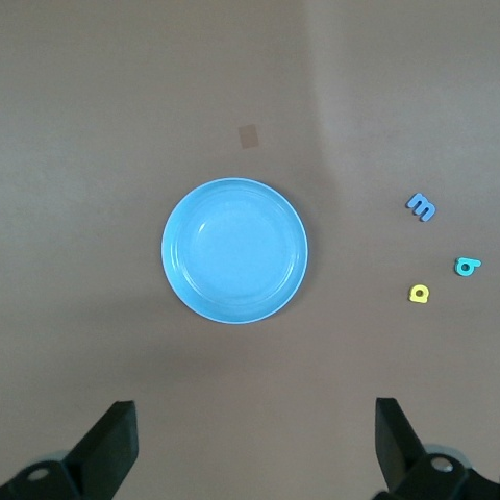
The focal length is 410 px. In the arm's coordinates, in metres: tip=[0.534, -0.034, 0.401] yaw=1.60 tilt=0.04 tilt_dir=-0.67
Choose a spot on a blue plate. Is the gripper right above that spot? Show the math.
Blue plate: pixel (234, 242)
Where the gripper would land: (283, 265)
Gap right in the image ≈ -0.067 m
Gap up in the image ≈ 0.033 m
Image right, in the arm's axes = (cos(yaw), sin(yaw)) = (cos(1.60), sin(1.60)) = (-0.029, 1.000)
Image up, in the arm's axes = (-sin(yaw), cos(yaw)) = (-1.000, -0.029)
Move = gap right × image right + gap up × image up = -0.067 × (-0.029, 1.000) + 0.033 × (-1.000, -0.029) = (-0.031, -0.068) m
Target = tip + move = (0.534, -0.034) + (-0.031, -0.068) = (0.503, -0.102) m
Length of the move = √((-0.031)² + (-0.068)²) = 0.075 m
Lined up (within 0.02 m)? 0.075 ≥ 0.02, so no
